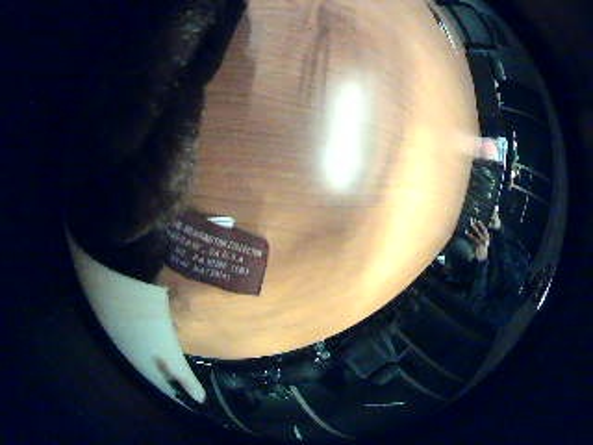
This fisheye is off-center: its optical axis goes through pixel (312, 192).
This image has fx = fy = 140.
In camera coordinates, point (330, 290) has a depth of 102 mm.
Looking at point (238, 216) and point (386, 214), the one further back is point (386, 214).
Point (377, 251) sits 113 mm from the camera.
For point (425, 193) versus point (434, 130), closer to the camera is point (434, 130).
